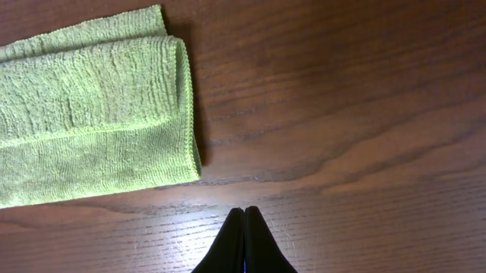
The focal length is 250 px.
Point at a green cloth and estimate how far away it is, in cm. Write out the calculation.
Location: (96, 133)
Endpoints: (79, 24), (102, 194)
Size in the image = √((102 - 79)² + (194 - 24)²) = 172 px
True size ≈ 12.8 cm
Depth = focal length · true size / size in the image = 250 · 12.8 / 172 = 18.6 cm
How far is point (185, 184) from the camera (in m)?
0.189
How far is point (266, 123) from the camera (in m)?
0.177
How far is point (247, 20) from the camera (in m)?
0.170
